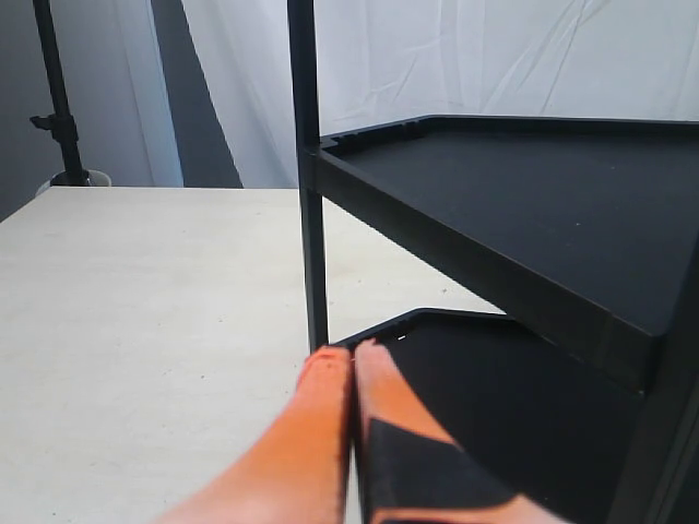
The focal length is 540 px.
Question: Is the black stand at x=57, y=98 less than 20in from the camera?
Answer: no

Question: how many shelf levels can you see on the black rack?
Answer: there are two shelf levels in view.

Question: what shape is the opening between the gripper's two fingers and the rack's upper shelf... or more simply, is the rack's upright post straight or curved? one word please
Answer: straight

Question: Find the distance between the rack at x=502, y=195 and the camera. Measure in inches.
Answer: about 10.8in

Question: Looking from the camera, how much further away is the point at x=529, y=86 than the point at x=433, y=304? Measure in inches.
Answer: about 13.0in

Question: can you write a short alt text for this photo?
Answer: an orange gripper points toward a black two-level rack on a pale tabletop.

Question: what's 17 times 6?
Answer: 17 times 6 is 102.

